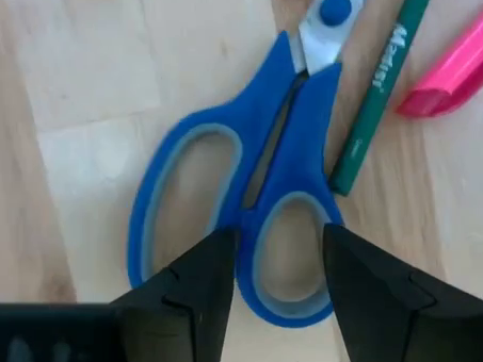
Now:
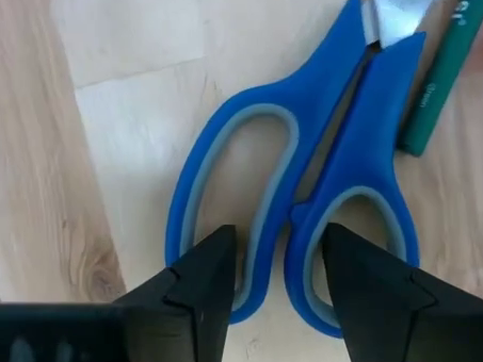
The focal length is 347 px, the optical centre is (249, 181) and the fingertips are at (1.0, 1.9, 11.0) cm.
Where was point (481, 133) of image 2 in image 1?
[393, 175]
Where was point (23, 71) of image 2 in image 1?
out of view
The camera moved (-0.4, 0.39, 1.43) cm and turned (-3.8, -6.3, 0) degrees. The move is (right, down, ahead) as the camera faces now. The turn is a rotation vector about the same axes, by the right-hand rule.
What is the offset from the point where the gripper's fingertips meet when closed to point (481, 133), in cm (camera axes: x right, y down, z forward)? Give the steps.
Same point in image 1: (393, 175)
Lens distortion: small
Corrected for the turn = (393, 175) rotated by (3.8, 6.3, 0) degrees = (441, 151)
Shift in x = 441 - 481 = -40 px
Pixels from centre = 441 - 249 = 192 px
Depth = (focal length * move right - pixels from centre * move ahead) / shift = (347 * (-0.4) - 192 * 1.43) / (-40) = (-138.8 - 274.56) / (-40) = -413.36 / (-40) = 10.3 cm
Right of the camera = (x - centre x) * depth / focal length = (481 - 249) * 10.3 / 347 = 6.9 cm
Down from the camera = (y - centre y) * depth / focal length = (133 - 181) * 10.3 / 347 = -1.4 cm
From the fingertips = (right, down, depth) - fingertips = (6.9, -1.4, 10.3) - (1.0, 1.9, 11.0) = (5.9, -3.3, -0.7) cm
If I closed now, would that point be between the fingertips? no
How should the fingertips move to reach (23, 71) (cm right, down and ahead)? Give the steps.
Same point in image 1: out of view, so can't triangulate
Depth ≈ 10.2 cm
Right of the camera = (x - centre x) * depth / focal length = (23 - 249) * 10.2 / 347 = -6.6 cm
Down from the camera = (y - centre y) * depth / focal length = (71 - 181) * 10.2 / 347 = -3.2 cm
From the fingertips = (right, down, depth) - fingertips = (-6.6, -3.2, 10.2) - (1.0, 1.9, 11.0) = (-7.6, -5.1, -0.8) cm
If I closed now, would that point be between the fingertips? no
